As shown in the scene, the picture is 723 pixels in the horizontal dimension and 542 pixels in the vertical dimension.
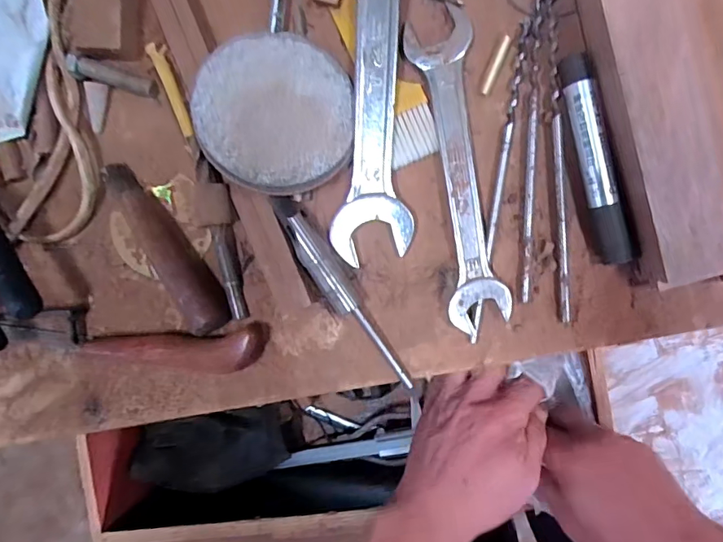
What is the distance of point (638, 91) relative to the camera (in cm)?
24.5

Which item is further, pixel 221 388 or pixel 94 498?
pixel 94 498

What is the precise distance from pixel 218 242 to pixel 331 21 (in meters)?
0.159

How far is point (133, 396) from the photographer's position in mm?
350

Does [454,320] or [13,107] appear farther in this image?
[13,107]

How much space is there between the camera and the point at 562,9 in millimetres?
283

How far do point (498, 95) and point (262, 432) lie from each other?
0.381 meters

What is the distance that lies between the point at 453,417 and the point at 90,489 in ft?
1.112

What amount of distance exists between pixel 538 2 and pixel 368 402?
1.274 feet

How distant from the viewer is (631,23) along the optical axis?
24.1 cm

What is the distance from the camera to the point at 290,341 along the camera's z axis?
330mm

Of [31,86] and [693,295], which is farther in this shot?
[31,86]

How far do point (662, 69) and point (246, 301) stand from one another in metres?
0.281

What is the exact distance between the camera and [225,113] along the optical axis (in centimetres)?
29.3

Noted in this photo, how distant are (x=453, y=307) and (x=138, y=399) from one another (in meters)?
0.228

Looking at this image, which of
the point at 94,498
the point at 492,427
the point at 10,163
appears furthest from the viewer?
the point at 94,498

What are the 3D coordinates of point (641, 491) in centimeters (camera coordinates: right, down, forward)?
(17.5, 13.8, 28.9)

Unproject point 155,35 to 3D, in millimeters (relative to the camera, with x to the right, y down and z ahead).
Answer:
(-133, -154, 329)

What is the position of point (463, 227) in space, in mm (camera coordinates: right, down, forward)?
(63, -27, 294)

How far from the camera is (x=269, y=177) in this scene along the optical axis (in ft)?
0.963

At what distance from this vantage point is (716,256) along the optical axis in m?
0.249

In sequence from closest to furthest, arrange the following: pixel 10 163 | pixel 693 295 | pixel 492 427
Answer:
pixel 693 295, pixel 492 427, pixel 10 163

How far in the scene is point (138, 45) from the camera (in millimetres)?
332
